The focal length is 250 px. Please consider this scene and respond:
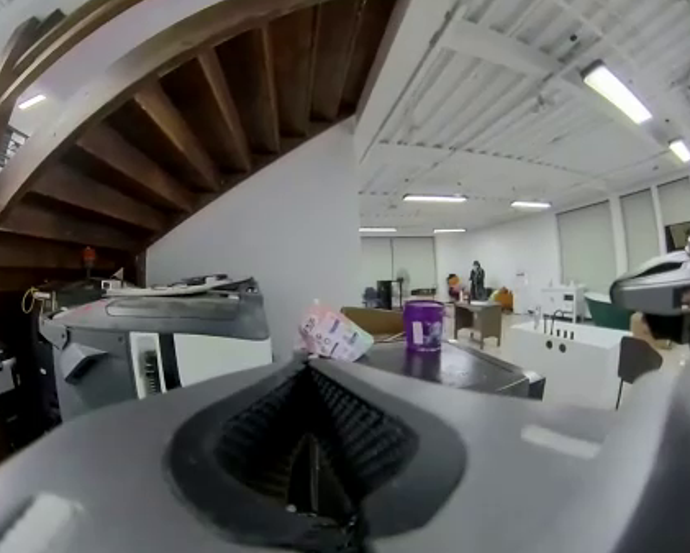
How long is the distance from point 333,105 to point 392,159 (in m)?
1.40

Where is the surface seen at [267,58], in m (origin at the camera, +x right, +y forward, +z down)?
(-0.294, 0.773, -0.933)

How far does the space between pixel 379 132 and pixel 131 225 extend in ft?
7.01

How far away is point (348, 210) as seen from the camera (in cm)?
194.9

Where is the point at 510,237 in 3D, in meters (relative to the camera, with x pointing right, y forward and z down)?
(4.076, 5.636, -0.841)

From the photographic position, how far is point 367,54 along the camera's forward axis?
123.6 cm

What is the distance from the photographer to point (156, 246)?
1.55 m

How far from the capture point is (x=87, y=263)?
90.1 centimetres

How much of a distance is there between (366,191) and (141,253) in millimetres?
3672

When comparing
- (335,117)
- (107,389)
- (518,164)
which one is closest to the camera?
(107,389)

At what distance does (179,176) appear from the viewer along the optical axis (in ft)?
4.07

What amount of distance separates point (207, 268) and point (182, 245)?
0.884ft

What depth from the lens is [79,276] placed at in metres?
1.02

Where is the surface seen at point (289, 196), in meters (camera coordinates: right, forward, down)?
(-0.420, 1.793, -0.620)

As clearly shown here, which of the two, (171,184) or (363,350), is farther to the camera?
(171,184)

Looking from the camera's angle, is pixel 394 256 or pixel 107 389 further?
pixel 394 256

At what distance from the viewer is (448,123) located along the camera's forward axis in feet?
7.28

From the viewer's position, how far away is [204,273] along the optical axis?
166.3 cm

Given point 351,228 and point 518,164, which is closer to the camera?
point 351,228

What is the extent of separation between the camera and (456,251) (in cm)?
639.3

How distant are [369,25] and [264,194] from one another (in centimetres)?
134.8

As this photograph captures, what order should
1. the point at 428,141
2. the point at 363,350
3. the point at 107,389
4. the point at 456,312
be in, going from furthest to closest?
the point at 456,312, the point at 428,141, the point at 363,350, the point at 107,389

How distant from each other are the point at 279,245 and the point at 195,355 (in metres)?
1.34
